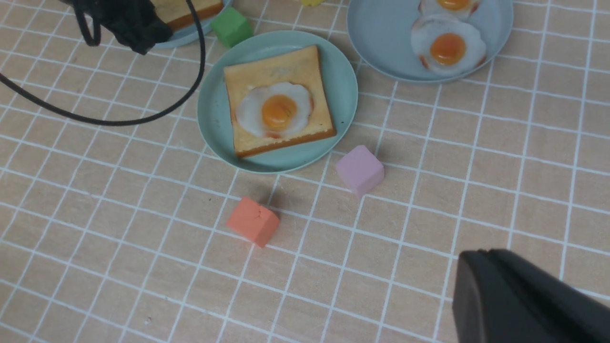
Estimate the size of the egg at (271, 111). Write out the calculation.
Physical size: about 8.7 cm
Endpoints: (237, 119), (312, 103)
Size in pixels = sqrt((312 - 237)^2 + (119 - 103)^2) = 77 px
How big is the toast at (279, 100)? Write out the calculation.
Physical size: about 11.0 cm
Endpoints: (230, 113), (324, 90)
Size in pixels = sqrt((324 - 230)^2 + (113 - 90)^2) = 97 px
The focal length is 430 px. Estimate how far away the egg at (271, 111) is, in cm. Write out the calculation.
Depth = focal length * physical size / size in pixels = 430 * 8.7 / 77 = 48.6 cm
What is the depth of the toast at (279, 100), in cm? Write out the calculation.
Depth = focal length * physical size / size in pixels = 430 * 11.0 / 97 = 48.8 cm
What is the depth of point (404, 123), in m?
0.47
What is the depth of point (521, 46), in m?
0.49
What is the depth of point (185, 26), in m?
0.57
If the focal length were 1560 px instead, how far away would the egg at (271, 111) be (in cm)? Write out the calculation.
Depth = focal length * physical size / size in pixels = 1560 * 8.7 / 77 = 176.3 cm
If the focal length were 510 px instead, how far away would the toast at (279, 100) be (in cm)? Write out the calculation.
Depth = focal length * physical size / size in pixels = 510 * 11.0 / 97 = 57.8 cm
